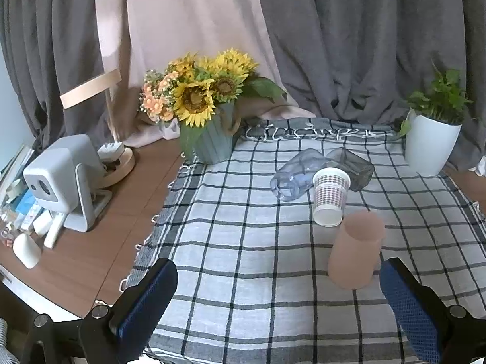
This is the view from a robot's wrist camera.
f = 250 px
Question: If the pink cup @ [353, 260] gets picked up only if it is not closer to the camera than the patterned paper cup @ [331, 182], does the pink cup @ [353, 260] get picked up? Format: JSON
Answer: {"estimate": "no"}

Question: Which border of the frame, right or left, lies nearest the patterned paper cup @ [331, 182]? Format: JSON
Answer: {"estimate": "right"}

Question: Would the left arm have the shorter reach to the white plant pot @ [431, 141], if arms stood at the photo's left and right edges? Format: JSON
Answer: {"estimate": "no"}

